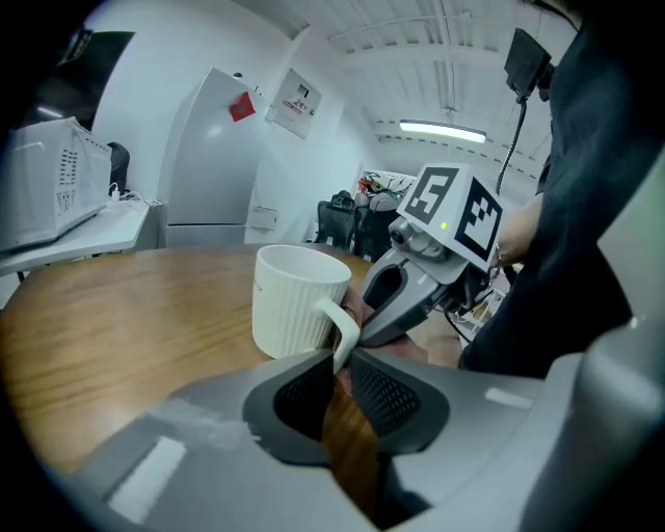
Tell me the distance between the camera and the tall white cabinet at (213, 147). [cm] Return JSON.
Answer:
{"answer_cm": 56}
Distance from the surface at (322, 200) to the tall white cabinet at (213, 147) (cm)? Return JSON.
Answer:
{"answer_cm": 154}
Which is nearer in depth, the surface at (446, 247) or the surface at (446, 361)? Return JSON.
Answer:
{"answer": "surface at (446, 247)"}
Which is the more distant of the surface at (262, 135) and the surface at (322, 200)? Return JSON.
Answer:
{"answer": "surface at (322, 200)"}
